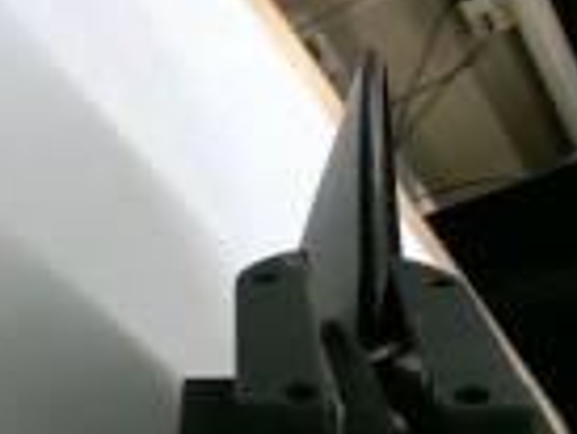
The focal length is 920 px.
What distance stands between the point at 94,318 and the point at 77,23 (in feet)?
0.345

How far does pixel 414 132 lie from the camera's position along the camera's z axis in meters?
1.664

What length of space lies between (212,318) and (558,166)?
139.0cm

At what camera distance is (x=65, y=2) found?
300 millimetres

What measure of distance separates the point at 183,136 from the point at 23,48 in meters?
0.089

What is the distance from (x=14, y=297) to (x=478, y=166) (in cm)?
149.4

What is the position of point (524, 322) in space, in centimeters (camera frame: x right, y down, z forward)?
(38.9, 17.5, 151.3)

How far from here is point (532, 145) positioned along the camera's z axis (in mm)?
1608

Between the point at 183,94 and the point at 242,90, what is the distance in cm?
6.7

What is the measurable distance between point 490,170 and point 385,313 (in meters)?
1.576

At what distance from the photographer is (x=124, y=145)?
0.997ft

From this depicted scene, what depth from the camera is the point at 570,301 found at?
4.854ft

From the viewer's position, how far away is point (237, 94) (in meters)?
0.413

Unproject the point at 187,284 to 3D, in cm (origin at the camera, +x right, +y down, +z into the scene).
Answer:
(-3.4, 2.3, 31.0)

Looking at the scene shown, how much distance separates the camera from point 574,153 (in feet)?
5.164

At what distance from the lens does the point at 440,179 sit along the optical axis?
5.563ft

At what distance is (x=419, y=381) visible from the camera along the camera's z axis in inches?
3.48

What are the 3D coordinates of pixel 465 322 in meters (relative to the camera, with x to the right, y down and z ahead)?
(0.019, 0.011, 0.099)
